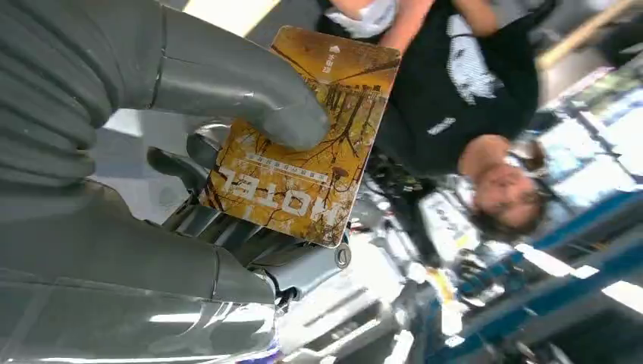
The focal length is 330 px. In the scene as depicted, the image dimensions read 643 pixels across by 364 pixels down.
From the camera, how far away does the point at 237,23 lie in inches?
20.37

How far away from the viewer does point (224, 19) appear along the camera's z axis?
1.630 ft

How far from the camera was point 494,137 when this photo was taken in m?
0.863

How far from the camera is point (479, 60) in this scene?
813 mm
